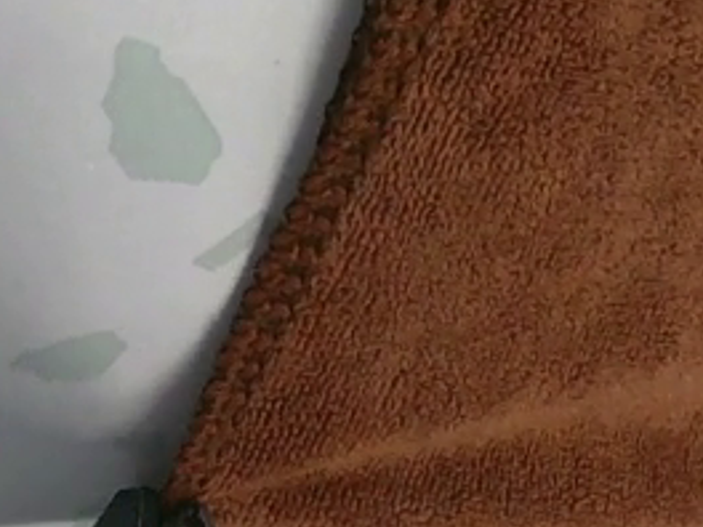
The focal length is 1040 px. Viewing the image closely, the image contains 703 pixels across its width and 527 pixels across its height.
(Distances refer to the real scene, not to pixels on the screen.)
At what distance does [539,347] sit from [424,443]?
22 millimetres

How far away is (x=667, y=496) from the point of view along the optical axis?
0.199m

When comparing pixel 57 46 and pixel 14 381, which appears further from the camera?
pixel 14 381

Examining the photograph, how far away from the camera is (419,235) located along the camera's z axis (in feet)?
0.435

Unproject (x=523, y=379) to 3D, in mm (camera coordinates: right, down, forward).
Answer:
(25, 17, 157)

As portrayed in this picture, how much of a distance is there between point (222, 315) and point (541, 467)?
72 mm

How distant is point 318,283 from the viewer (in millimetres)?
130

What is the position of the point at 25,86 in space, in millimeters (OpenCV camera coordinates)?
(-32, -17, 101)

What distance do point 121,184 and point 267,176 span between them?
17mm

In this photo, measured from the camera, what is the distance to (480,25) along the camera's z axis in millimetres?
117

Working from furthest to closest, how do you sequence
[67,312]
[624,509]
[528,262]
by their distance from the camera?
1. [624,509]
2. [528,262]
3. [67,312]

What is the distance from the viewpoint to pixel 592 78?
12.9 centimetres

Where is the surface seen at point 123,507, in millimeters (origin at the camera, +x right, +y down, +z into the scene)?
(-29, 31, 128)

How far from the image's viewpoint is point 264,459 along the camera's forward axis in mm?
144

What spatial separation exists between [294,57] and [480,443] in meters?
0.078

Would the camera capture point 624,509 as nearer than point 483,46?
No

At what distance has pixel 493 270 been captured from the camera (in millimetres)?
142

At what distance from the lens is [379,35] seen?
113 mm

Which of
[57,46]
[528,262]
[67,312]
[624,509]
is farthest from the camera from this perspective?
[624,509]

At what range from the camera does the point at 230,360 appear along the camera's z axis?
13.4 cm

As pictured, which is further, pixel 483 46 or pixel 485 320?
pixel 485 320

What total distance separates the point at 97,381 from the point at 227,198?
1.20 inches
